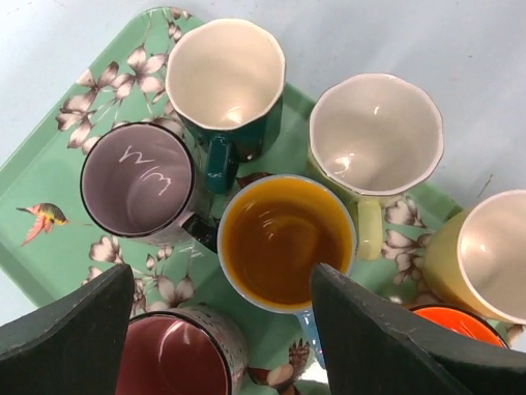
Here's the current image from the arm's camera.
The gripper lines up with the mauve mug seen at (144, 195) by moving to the left.
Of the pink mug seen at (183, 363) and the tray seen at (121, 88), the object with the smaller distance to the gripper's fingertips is the pink mug.
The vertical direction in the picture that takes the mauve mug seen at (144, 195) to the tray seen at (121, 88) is up.
